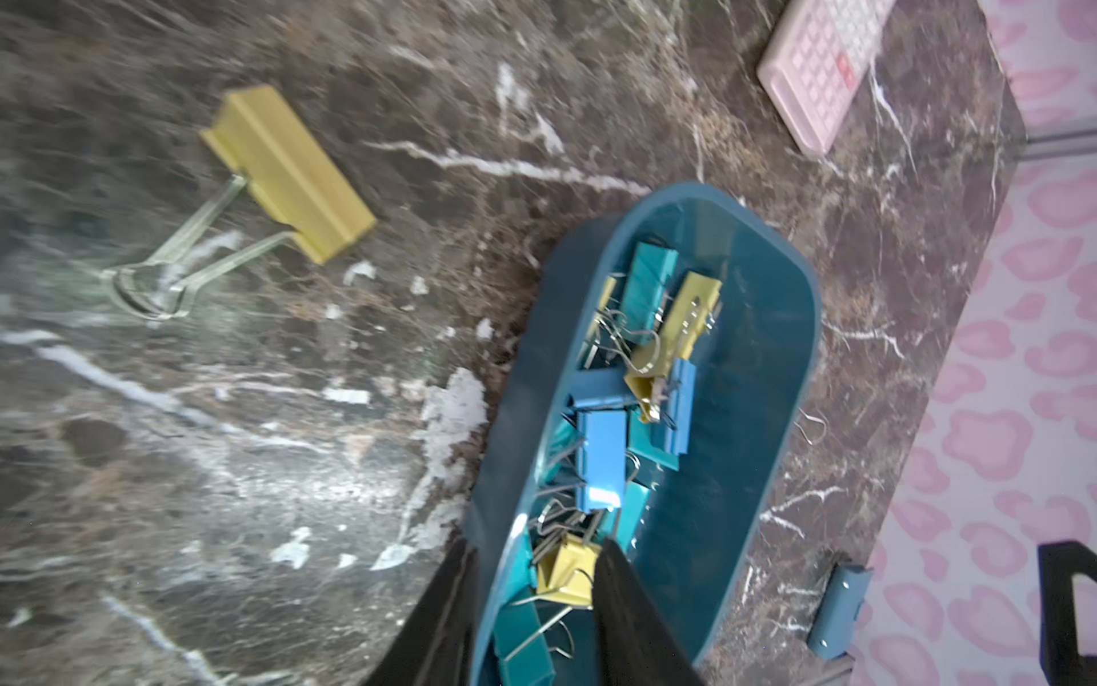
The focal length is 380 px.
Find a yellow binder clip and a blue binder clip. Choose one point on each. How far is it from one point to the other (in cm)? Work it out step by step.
Yellow binder clip: pixel (257, 136), depth ≈ 12.2 cm
Blue binder clip: pixel (843, 598), depth ≈ 46.1 cm
Offset across the image ≈ 57.7 cm
Depth offset = 46.1 - 12.2 = 33.9 cm
Total distance = √(offset across the image² + depth offset²) = √(57.7² + 33.9²) = 66.9 cm
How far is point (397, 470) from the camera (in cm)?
18.6
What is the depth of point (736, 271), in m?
0.224
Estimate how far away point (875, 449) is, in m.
0.455
